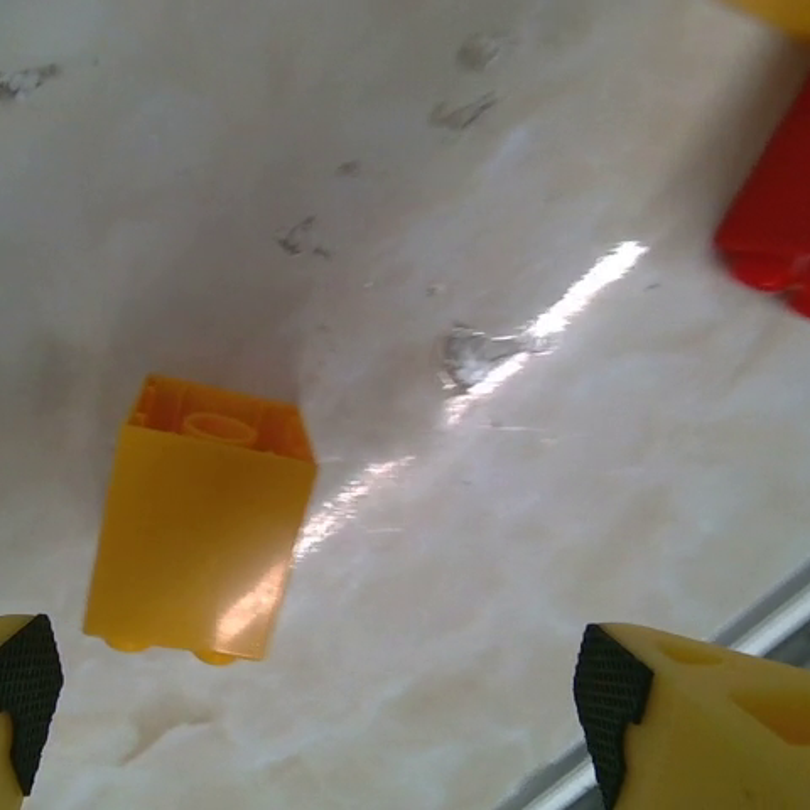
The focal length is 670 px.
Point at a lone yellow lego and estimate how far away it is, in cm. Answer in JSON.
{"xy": [201, 515], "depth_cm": 10.6}
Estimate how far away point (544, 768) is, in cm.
17.4
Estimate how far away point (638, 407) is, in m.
0.144
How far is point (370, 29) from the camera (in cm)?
11.6
